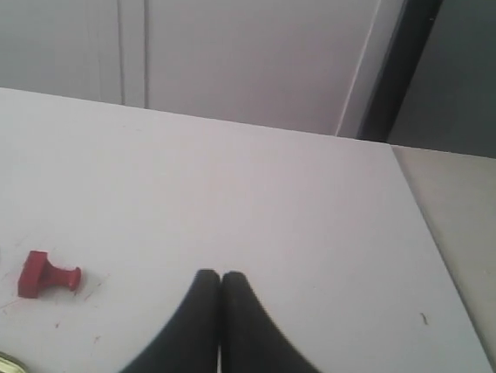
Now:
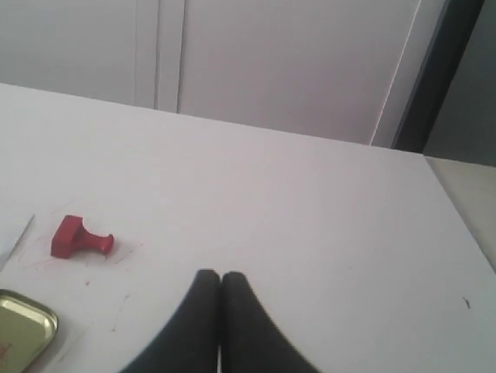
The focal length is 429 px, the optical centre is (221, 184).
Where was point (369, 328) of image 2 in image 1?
[331, 351]
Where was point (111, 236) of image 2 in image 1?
[78, 269]
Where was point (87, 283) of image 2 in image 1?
[57, 325]
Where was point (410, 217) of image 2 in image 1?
[374, 221]
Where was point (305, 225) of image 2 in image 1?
[272, 239]
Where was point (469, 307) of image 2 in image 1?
[426, 323]
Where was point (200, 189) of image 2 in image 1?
[168, 203]
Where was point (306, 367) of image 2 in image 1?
on the gripper
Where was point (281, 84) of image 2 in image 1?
[250, 70]
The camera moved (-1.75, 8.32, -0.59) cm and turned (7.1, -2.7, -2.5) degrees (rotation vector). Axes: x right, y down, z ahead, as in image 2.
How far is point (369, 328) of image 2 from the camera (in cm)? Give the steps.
Match in image 1: (331, 351)
Lens distortion: small
Without the rotation = (331, 351) rotated by (-7.1, 2.7, 2.5) degrees = (351, 424)
Parallax in y = 424 − 328 = 96 px
Pixels from centre = 424 − 184 = 240 px
Depth = (focal length × move down − pixels from centre × move ahead) / parallax = (429 × 8.32 − 240 × (-0.59)) / 96 = (3569.28 − (-141.6)) / 96 = 3710.88 / 96 = 38.7 cm
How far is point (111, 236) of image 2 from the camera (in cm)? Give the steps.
Match in image 1: (78, 269)
Lens distortion: small
Without the rotation = (78, 269) rotated by (-7.1, 2.7, 2.5) degrees = (91, 318)
Parallax in y = 318 − 236 = 82 px
Pixels from centre = 318 − 184 = 134 px
Depth = (focal length × move down − pixels from centre × move ahead) / parallax = (429 × 8.32 − 134 × (-0.59)) / 82 = (3569.28 − (-79.06)) / 82 = 3648.34 / 82 = 44.5 cm
